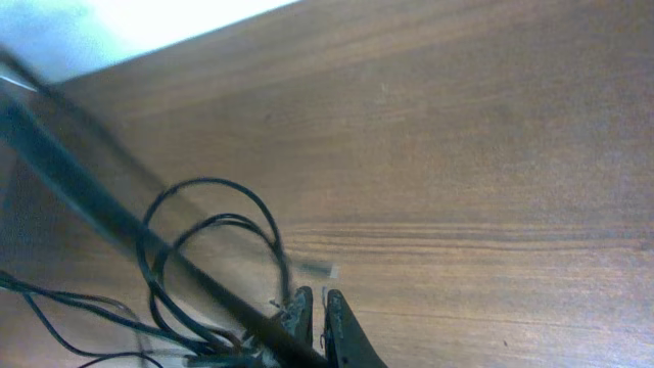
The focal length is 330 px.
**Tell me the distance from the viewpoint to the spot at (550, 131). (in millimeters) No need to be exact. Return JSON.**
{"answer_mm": 363}

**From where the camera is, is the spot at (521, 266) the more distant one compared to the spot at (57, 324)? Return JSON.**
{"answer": false}

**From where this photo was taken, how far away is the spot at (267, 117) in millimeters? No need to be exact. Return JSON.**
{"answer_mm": 525}

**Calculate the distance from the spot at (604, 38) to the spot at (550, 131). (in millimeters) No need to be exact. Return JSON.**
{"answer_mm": 121}

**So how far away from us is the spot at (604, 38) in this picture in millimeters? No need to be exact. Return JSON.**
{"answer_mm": 365}

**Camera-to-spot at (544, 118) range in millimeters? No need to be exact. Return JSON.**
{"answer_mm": 369}

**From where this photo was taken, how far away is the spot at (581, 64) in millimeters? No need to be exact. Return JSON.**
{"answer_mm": 367}

